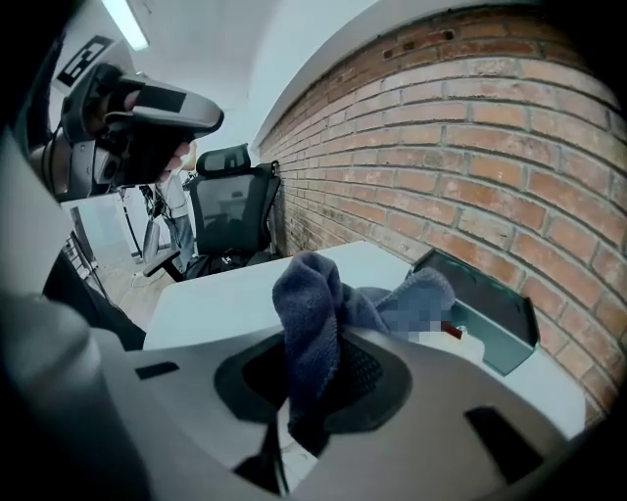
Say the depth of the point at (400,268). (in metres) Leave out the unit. 0.367
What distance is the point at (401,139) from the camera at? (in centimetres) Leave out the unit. 30.7
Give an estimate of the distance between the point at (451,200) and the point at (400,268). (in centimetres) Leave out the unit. 21.0
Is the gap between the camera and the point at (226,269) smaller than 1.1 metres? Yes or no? yes
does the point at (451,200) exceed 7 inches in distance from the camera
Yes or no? yes
